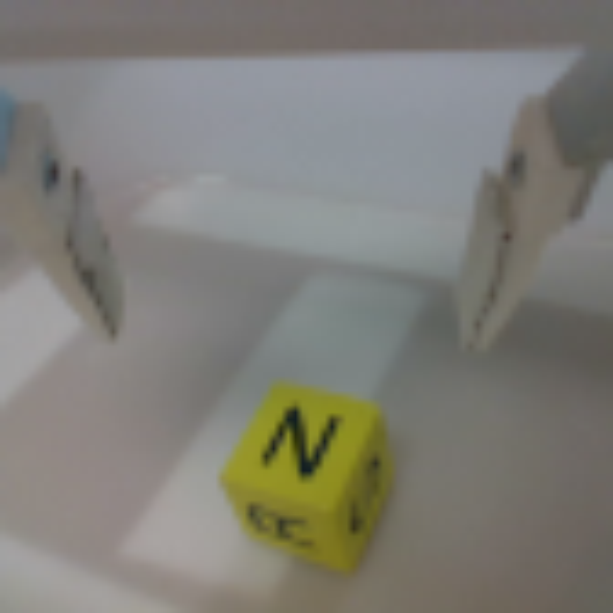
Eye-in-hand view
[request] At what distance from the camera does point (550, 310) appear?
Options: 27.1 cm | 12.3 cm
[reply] 27.1 cm
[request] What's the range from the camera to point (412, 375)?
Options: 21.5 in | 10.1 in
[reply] 10.1 in
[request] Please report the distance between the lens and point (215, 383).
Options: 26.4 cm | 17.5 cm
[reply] 26.4 cm
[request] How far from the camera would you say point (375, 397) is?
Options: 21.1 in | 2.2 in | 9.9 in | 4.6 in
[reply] 9.9 in
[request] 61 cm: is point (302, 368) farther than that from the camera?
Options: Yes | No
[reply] No
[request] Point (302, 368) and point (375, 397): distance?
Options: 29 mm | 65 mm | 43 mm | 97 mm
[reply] 29 mm
